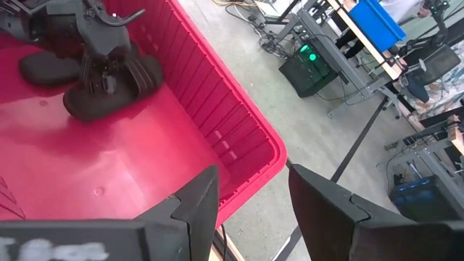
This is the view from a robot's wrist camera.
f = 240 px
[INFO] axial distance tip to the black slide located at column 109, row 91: 34.7 centimetres
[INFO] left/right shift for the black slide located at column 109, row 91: left: 24.5 centimetres
